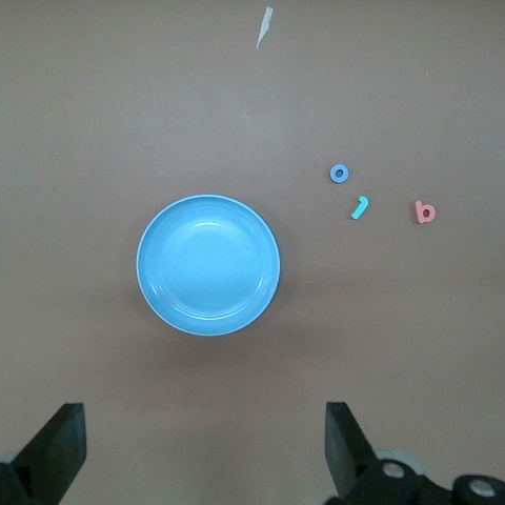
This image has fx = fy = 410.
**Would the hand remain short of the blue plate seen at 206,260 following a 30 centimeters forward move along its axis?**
yes

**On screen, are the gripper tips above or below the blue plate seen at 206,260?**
below

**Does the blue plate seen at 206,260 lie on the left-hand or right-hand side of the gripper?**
left

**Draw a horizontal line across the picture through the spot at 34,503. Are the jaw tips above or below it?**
above

